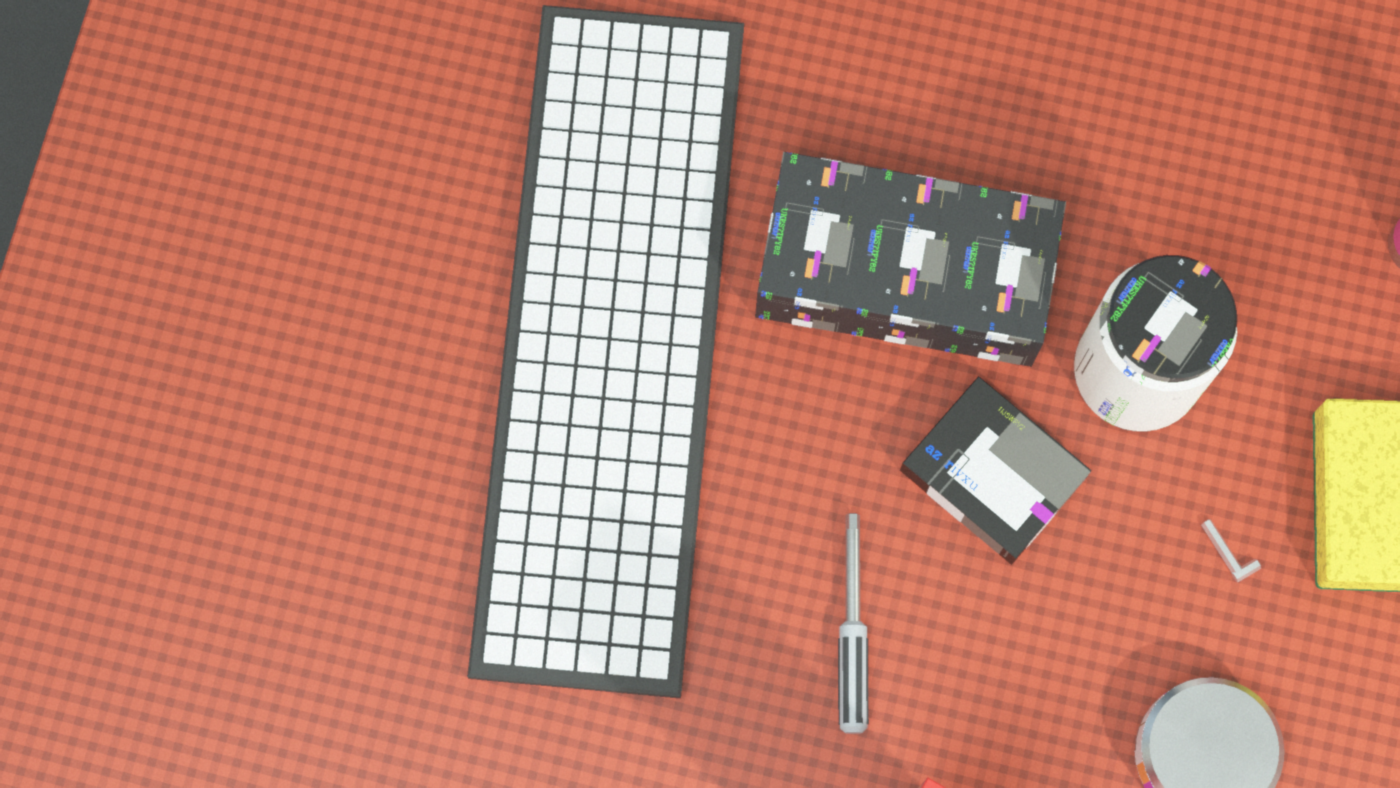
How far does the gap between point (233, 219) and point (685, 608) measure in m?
0.38

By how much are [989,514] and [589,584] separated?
0.25 metres

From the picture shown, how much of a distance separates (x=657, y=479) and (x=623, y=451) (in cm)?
2.7

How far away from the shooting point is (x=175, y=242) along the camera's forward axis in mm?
1748

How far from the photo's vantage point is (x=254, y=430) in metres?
1.72

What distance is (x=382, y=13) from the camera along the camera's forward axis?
178.4 cm

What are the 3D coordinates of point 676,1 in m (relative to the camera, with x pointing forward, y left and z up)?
(1.786, 0.015, 0.254)

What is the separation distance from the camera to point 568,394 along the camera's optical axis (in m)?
1.71

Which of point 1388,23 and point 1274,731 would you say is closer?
point 1274,731

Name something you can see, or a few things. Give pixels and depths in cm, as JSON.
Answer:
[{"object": "hex key", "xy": [1228, 554], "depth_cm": 169.8}, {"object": "box", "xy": [910, 259], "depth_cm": 168.3}]

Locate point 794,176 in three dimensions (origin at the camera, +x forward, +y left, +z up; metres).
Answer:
(1.695, -0.058, 0.133)

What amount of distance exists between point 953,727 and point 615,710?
20.6 centimetres

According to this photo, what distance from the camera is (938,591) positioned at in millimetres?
1699

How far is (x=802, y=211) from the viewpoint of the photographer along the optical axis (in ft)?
5.54

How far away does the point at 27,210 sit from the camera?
1752mm

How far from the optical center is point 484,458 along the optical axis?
1.72 m
